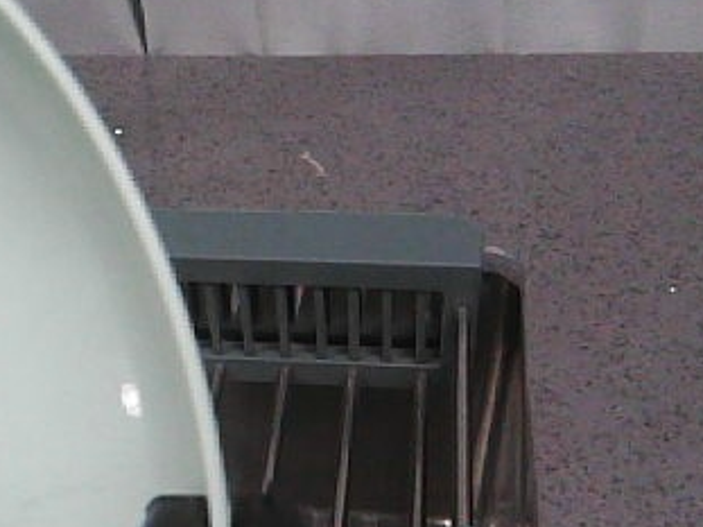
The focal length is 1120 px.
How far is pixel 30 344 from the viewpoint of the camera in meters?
0.148

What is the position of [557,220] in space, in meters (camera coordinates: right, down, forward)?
(0.098, -0.020, 0.557)

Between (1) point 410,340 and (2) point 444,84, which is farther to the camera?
(2) point 444,84

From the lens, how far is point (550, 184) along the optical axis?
57.7 centimetres

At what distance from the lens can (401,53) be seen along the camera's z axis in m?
0.676

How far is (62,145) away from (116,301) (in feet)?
0.071

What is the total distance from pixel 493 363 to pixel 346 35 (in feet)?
0.829

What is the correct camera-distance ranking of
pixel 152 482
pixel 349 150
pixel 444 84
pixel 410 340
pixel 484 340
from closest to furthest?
pixel 152 482, pixel 484 340, pixel 410 340, pixel 349 150, pixel 444 84

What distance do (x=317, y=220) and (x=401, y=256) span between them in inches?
1.92

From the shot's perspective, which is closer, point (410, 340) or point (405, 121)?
point (410, 340)

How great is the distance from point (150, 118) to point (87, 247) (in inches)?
19.72

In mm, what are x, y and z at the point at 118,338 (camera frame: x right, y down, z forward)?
(-31, 10, 146)

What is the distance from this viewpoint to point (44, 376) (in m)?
0.147

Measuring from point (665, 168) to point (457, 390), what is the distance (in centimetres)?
16.6

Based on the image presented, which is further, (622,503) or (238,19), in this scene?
(238,19)

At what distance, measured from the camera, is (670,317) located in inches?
19.89

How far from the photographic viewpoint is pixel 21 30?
13.1 cm

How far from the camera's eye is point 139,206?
0.125 metres

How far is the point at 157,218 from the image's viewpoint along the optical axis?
0.566 m

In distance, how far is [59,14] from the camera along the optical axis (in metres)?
0.675

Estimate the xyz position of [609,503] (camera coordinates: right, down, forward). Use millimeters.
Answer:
(95, 90, 432)

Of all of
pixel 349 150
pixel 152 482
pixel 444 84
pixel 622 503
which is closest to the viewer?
pixel 152 482

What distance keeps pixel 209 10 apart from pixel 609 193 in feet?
0.847
